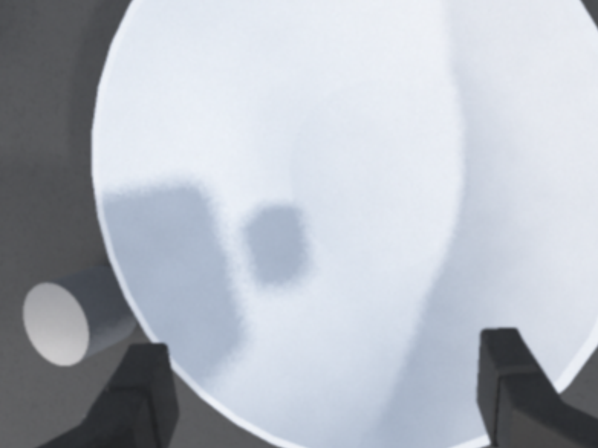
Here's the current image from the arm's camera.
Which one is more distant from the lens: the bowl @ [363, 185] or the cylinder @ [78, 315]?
The cylinder, by depth.

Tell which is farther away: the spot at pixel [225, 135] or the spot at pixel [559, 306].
I'd go with the spot at pixel [225, 135].

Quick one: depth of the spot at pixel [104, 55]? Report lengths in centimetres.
The spot at pixel [104, 55] sits about 29.4 cm away.

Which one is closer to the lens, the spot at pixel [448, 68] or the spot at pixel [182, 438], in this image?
The spot at pixel [448, 68], it seems.

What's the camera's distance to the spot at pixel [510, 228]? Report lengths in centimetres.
About 21.3 cm from the camera.

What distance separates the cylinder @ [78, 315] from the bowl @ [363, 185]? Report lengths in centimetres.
14.5 cm

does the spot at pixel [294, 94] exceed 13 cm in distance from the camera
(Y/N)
Y

